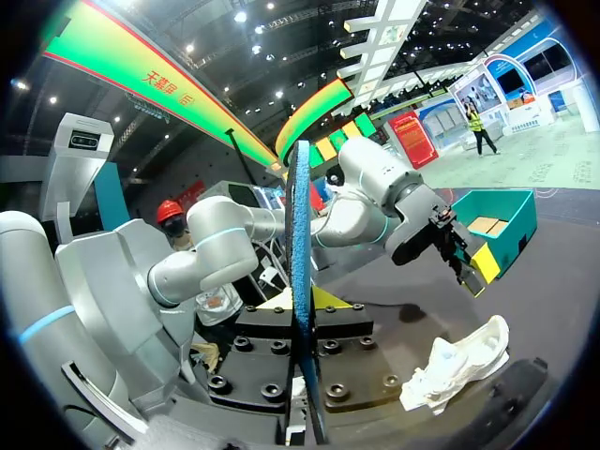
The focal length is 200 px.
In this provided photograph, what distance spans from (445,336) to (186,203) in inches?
322.08

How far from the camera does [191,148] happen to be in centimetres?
689.5

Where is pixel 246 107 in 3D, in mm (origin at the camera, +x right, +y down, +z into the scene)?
(-2094, -3896, 6173)

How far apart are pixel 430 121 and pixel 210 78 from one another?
7.877 metres

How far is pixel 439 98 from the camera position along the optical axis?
18.403ft

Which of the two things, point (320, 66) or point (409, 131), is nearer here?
point (320, 66)

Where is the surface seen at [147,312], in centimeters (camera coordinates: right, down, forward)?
(-32.7, 20.2, 28.1)

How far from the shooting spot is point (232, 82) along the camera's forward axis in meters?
4.840

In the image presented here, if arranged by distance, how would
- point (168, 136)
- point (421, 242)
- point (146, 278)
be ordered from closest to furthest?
1. point (421, 242)
2. point (146, 278)
3. point (168, 136)

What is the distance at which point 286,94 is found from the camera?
633.8 cm

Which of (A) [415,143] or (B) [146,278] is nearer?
(B) [146,278]

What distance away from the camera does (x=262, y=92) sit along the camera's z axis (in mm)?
5849

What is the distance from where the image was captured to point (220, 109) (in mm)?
5384

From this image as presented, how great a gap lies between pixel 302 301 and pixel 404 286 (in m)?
0.705

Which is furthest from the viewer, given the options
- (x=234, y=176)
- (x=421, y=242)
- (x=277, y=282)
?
(x=234, y=176)

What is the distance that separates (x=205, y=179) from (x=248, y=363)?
806.0 cm

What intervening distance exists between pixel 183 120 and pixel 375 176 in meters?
6.842

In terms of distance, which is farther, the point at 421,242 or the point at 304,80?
the point at 304,80

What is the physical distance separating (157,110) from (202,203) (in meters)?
6.385

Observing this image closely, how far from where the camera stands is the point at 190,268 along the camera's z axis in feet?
1.159

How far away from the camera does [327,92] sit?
6.368m

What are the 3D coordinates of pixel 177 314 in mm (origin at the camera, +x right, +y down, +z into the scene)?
(-339, 264, 405)

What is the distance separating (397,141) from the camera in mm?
6637
